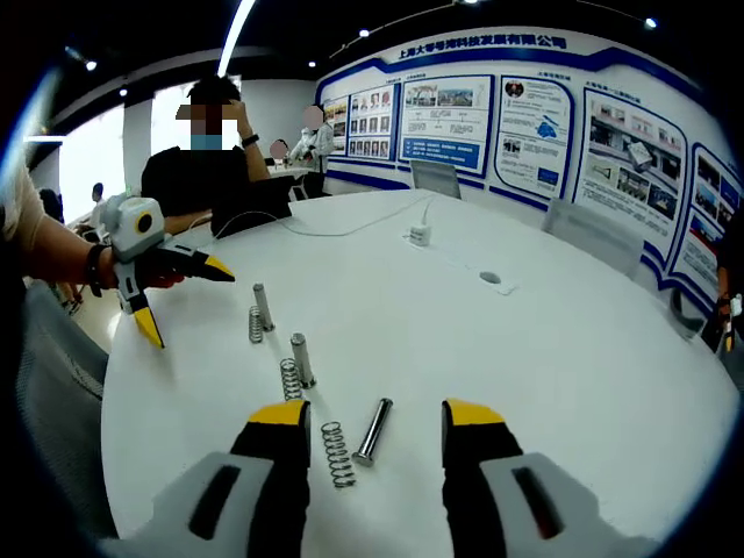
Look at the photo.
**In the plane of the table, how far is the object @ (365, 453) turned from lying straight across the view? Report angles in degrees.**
73°

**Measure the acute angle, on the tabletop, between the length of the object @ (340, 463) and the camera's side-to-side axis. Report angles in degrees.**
73°

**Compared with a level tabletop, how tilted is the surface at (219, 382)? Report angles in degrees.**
0°

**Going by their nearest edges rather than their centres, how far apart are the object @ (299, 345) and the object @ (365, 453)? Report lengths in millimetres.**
61mm

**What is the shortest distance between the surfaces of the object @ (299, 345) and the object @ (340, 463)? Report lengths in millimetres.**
39mm

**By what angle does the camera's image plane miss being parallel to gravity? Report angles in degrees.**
30°

